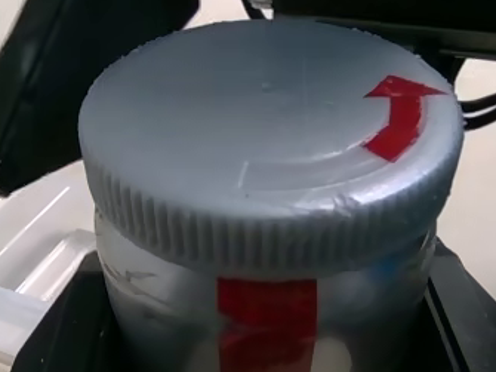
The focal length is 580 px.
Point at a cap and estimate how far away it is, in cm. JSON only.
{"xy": [285, 148], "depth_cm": 7.1}
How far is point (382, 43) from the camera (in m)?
0.090
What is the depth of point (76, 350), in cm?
8.6
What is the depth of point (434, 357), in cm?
8.9
